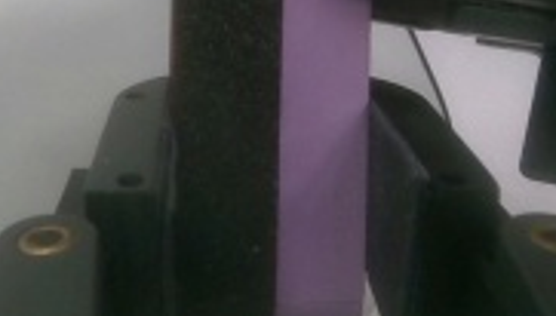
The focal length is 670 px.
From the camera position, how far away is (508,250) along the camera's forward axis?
0.233 feet

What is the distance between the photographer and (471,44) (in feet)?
1.547

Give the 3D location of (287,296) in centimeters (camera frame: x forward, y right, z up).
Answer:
(9.0, 0.1, -1.8)

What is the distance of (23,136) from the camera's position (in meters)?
0.182

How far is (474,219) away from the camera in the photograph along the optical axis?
7.6 cm

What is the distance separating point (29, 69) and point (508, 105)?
0.314 metres

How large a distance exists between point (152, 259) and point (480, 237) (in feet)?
0.118

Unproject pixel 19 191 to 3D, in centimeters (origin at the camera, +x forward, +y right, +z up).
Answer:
(17.9, -7.1, -1.0)

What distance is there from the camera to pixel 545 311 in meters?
0.062

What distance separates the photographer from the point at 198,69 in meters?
0.083

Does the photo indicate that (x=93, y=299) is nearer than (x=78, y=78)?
Yes

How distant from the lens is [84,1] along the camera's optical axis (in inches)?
7.88

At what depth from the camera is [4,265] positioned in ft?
0.210

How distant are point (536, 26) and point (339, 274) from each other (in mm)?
83

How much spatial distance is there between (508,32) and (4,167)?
0.430 feet

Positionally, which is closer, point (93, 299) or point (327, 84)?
point (93, 299)

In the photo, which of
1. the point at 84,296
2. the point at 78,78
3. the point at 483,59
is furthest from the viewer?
the point at 483,59

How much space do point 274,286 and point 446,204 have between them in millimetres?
26

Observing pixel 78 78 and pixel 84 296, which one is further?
pixel 78 78

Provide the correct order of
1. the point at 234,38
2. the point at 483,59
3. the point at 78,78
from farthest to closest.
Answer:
the point at 483,59
the point at 78,78
the point at 234,38

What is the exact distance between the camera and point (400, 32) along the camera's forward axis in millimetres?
311

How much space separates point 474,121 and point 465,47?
3.46 inches

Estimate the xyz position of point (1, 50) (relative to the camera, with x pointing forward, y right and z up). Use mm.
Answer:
(180, -79, 30)
